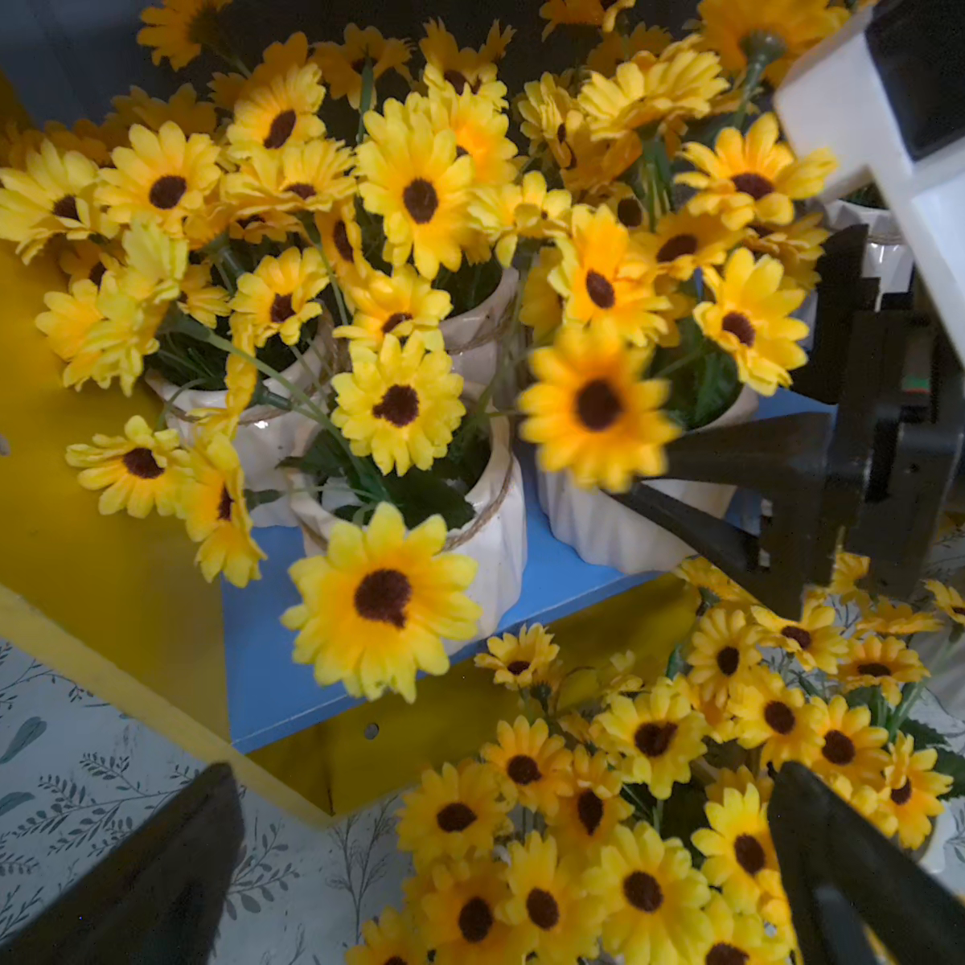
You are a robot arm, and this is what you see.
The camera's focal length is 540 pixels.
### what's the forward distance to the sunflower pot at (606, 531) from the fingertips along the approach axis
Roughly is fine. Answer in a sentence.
Looking down the gripper's axis, the fingertips are behind the sunflower pot at (606, 531) by 13 cm.

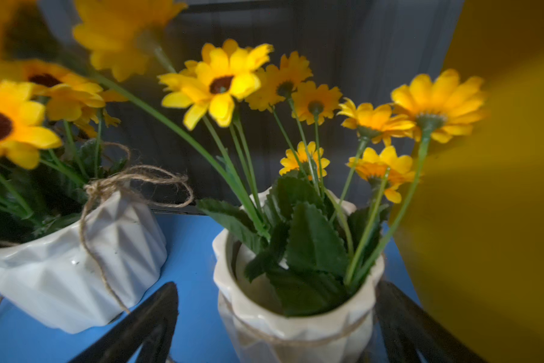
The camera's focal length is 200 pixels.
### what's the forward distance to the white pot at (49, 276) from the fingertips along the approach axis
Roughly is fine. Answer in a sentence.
Looking down the gripper's axis, the fingertips are behind the white pot at (49, 276) by 3 cm.

